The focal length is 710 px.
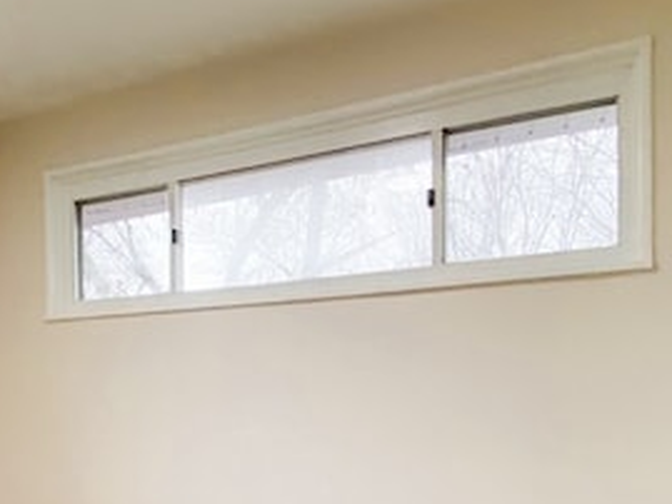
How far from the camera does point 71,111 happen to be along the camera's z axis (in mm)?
3462

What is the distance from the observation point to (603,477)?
238 cm

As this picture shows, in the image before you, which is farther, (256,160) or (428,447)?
(256,160)

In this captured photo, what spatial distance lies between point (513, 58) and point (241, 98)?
108 cm

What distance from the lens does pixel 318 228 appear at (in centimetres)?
296

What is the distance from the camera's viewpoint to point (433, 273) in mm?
2687

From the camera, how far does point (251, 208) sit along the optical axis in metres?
3.10

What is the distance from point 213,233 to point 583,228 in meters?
1.47

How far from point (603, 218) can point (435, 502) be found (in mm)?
1121

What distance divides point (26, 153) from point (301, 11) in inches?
64.4

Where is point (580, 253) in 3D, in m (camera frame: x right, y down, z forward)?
(0.78, 0.03, 2.53)

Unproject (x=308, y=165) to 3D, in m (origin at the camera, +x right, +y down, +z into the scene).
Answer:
(-0.13, -0.33, 3.04)

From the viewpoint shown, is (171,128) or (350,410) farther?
(171,128)

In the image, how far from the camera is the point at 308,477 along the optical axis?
8.96 feet

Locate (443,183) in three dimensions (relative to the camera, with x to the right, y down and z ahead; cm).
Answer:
(37, -23, 279)

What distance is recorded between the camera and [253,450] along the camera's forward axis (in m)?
2.84

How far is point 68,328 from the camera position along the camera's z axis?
330 cm

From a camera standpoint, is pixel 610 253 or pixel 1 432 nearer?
pixel 610 253

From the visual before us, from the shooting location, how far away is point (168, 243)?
3225 millimetres

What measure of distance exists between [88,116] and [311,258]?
4.45ft

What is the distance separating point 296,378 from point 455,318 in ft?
2.18
